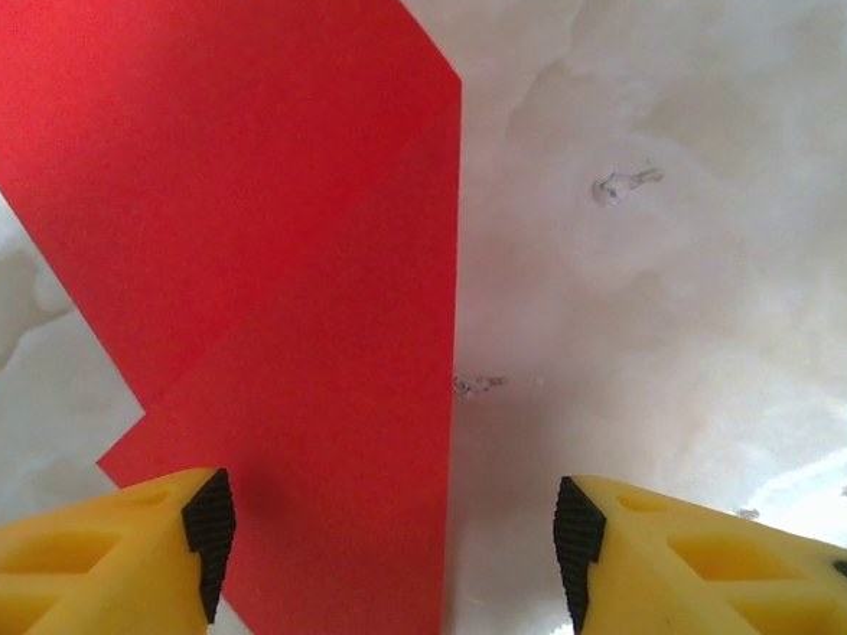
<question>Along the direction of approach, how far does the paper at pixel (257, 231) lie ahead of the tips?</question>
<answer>Something like 6 centimeters.</answer>
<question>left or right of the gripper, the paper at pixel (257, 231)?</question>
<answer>The answer is left.</answer>
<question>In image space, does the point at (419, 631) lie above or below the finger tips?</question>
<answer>The point at (419, 631) appears below the finger tips in the image.</answer>
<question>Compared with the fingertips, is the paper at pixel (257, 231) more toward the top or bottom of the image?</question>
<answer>The paper at pixel (257, 231) is nearer the top of the image than the fingertips.</answer>
